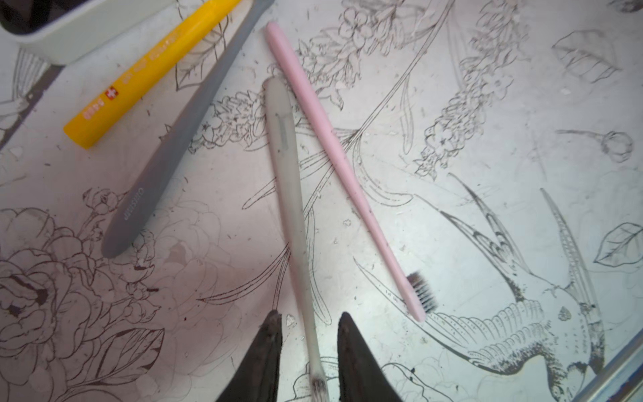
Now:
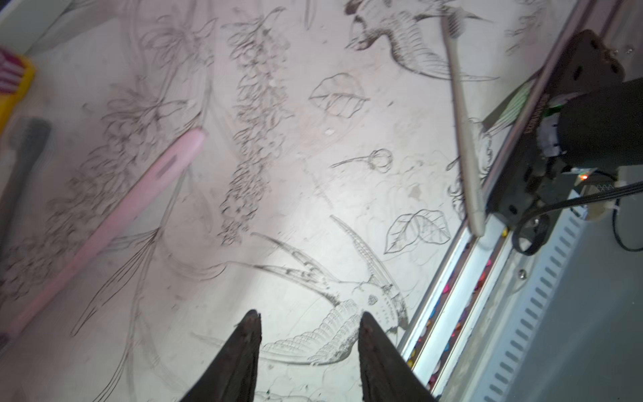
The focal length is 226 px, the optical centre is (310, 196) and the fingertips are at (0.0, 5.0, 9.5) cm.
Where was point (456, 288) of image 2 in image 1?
out of view
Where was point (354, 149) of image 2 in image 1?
[589, 121]
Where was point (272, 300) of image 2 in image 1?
[449, 260]
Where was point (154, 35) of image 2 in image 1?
out of view
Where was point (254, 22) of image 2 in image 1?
out of view
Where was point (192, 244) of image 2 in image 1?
[385, 160]
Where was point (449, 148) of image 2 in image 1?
out of view
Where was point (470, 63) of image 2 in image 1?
out of view
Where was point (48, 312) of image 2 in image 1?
[233, 173]
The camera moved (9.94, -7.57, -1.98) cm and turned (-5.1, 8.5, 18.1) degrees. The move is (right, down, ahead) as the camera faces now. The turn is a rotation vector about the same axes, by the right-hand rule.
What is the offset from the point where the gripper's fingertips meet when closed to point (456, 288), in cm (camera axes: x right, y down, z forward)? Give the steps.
Same point in image 1: out of view, so can't triangulate
Depth by eye ≈ 20.9 cm
Right of the camera ≈ 13.5 cm
Down from the camera ≈ 8.0 cm
Offset = (right, down, depth) − fingertips = (13.5, 8.0, 20.9) − (0.0, 5.0, 9.5) = (13.5, 3.0, 11.4) cm
Would the fingertips close on that exact spot? no
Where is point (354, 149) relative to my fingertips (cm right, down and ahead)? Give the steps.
Same point in image 1: (589, 121)
Lens distortion: small
Without the rotation = (589, 121) rotated by (5.1, -8.5, -18.1) degrees = (493, 40)
Disparity in x = 493 − 354 = 139 px
Pixels from centre = 493 − 310 = 183 px
Depth = (focal length × move right − pixels from centre × move ahead) ÷ disparity = (226 × 9.94 − 183 × (-1.98)) ÷ 139 = (2246.44 − (-362.34)) ÷ 139 = 2608.78 ÷ 139 = 18.8 cm
Right of the camera ≈ 3.7 cm
Down from the camera ≈ -3.7 cm
Offset = (right, down, depth) − fingertips = (3.7, -3.7, 18.8) − (0.0, 5.0, 9.5) = (3.7, -8.7, 9.3) cm
Would the fingertips close on that exact spot? no
